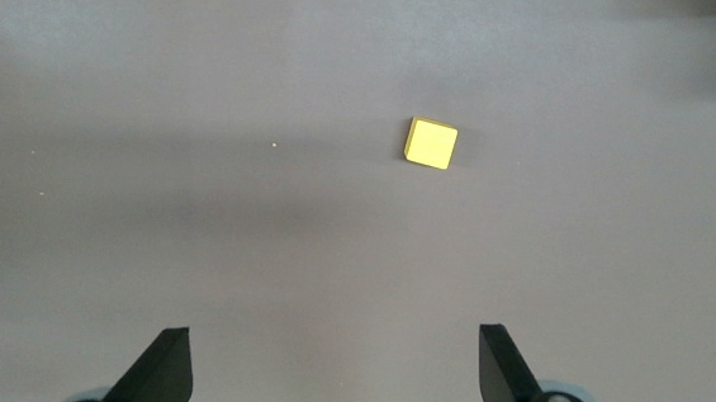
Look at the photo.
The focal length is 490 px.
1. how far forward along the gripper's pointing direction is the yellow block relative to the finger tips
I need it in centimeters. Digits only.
42.4
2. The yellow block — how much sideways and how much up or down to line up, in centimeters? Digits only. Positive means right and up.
9.0, 2.9
